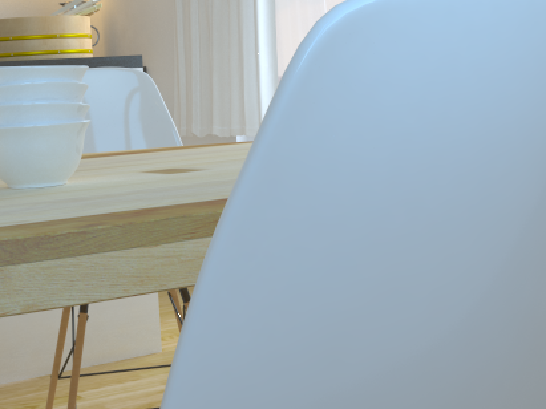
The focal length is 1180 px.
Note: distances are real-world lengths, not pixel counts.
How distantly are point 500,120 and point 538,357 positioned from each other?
0.66 ft

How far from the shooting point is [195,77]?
203 inches

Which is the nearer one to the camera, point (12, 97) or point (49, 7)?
point (12, 97)

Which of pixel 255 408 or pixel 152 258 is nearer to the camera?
pixel 255 408

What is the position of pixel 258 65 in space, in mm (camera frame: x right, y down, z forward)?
(-60, -567, 4782)

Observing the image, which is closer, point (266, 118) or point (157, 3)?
point (266, 118)

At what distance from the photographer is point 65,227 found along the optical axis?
1045mm

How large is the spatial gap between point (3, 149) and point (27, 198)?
0.15m

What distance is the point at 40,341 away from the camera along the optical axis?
11.6ft

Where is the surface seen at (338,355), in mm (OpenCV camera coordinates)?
(40, 92, 730)

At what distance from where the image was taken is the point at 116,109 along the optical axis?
275cm

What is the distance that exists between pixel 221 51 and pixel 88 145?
2.30 metres

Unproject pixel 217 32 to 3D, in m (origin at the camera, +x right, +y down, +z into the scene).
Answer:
(-0.24, -0.73, 4.96)

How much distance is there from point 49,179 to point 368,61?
0.90 metres

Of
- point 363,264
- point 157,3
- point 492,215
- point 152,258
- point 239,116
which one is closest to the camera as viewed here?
point 363,264

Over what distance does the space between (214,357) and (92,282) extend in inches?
14.3

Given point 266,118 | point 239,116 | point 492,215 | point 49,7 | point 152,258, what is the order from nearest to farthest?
point 266,118, point 492,215, point 152,258, point 239,116, point 49,7

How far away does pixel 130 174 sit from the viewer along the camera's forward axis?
1640 millimetres

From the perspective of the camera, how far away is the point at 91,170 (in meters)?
1.77

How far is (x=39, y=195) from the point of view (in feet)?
4.55

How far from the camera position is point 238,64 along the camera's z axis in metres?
4.88

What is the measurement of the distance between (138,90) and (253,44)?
7.01 feet

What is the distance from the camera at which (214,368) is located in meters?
0.70
